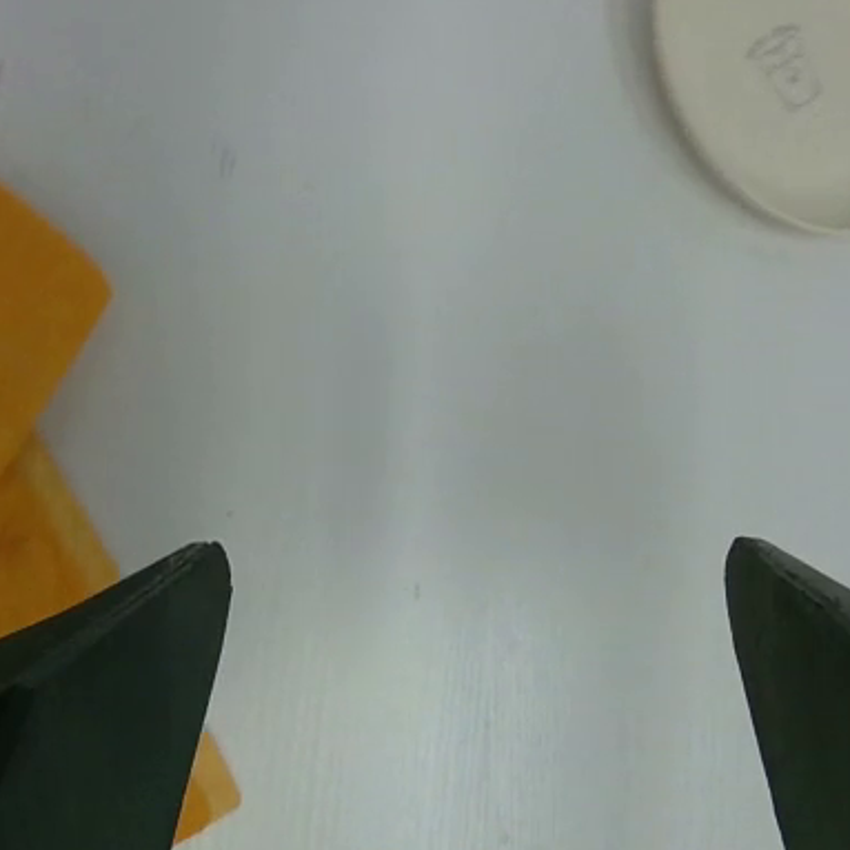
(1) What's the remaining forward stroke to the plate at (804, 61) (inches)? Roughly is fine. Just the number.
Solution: 15
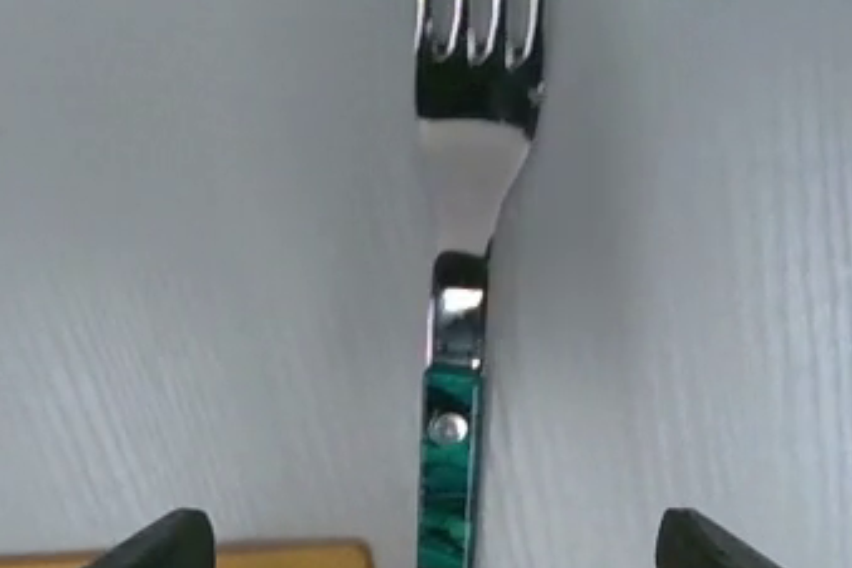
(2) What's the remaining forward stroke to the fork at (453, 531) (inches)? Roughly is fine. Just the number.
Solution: 1
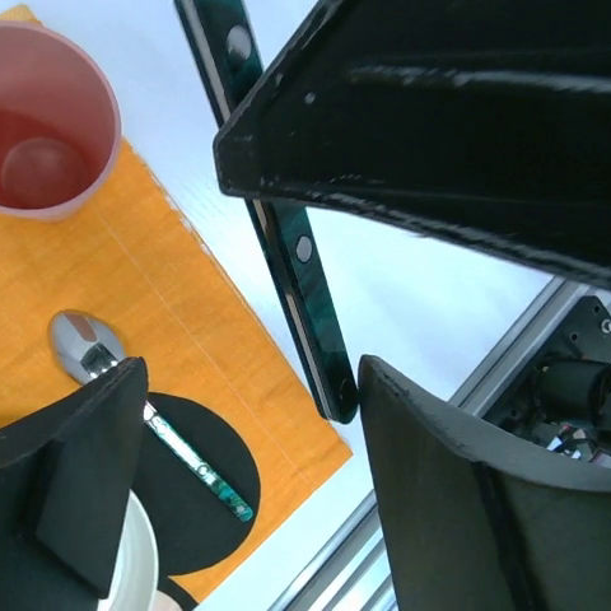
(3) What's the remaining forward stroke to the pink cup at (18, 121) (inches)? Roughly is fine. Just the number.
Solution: 8
